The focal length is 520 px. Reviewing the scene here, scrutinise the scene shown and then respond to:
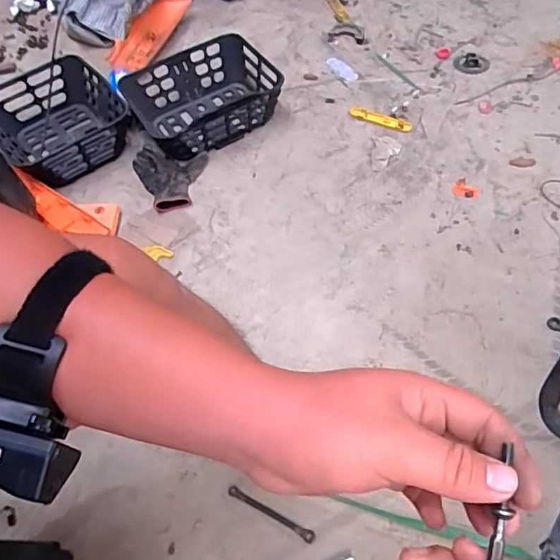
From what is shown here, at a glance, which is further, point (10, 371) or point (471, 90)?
point (471, 90)

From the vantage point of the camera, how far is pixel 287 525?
74.6 cm

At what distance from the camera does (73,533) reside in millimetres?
789

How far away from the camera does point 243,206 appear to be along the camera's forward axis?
3.482 ft

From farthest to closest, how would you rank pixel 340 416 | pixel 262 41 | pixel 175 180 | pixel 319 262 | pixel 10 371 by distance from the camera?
pixel 262 41 > pixel 175 180 > pixel 319 262 > pixel 10 371 > pixel 340 416

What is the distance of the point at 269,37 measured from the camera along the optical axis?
1342 millimetres

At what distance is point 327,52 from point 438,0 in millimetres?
376

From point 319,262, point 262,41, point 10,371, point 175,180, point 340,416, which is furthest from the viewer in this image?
point 262,41

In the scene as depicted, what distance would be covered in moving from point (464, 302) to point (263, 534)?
0.49m

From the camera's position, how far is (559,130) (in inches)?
42.63

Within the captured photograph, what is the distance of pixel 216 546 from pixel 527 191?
32.92 inches

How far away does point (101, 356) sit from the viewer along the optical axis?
0.28 metres

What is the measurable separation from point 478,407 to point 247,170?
918mm

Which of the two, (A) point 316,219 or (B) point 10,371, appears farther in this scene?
(A) point 316,219

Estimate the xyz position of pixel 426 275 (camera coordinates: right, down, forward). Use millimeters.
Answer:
(270, -9, 941)

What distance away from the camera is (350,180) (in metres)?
1.08

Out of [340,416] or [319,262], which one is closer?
[340,416]

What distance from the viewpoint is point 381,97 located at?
1.18 meters

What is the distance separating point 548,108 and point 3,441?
1.22 meters

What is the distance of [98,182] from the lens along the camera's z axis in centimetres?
114.8

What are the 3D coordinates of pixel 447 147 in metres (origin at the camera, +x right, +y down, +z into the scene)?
(0.362, -0.286, 1.088)

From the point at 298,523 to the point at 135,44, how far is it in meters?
1.22

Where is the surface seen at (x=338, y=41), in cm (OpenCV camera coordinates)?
(15.1, -61.4, 130.5)
